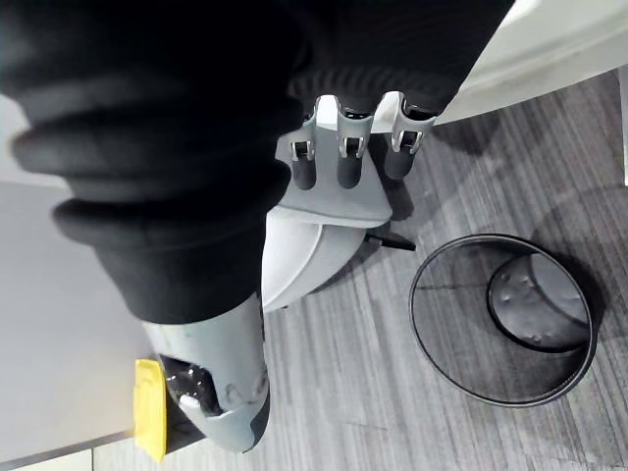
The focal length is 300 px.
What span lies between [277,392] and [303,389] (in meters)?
0.18

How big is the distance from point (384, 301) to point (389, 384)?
21.3 cm

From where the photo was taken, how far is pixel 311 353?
1.02 m

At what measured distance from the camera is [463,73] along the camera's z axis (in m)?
0.06

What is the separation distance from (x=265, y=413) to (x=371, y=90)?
89 millimetres

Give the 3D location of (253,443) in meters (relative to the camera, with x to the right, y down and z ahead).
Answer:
(-0.017, 0.067, 0.099)

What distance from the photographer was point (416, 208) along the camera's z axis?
740 millimetres

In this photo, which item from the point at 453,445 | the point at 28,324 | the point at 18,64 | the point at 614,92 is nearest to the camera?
the point at 18,64

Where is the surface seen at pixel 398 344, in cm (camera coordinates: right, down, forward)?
(24.0, 25.5, 75.6)

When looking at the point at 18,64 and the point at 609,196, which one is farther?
the point at 609,196

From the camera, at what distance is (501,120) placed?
1.961ft

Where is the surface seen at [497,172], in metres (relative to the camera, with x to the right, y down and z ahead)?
(0.392, -0.148, 0.603)

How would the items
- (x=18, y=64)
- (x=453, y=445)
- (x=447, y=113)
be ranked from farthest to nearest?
(x=453, y=445) > (x=447, y=113) > (x=18, y=64)

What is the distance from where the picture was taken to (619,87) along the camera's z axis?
463 mm

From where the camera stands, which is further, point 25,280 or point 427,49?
point 25,280

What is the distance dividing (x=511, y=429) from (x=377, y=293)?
0.39 m

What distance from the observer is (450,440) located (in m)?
0.64

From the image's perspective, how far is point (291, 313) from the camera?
3.703 ft

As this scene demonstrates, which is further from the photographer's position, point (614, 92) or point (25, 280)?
point (25, 280)

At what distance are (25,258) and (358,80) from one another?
173.0cm

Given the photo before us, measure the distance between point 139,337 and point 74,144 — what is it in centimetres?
164.7

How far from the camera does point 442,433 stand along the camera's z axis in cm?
65.5

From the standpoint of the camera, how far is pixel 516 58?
0.409 ft
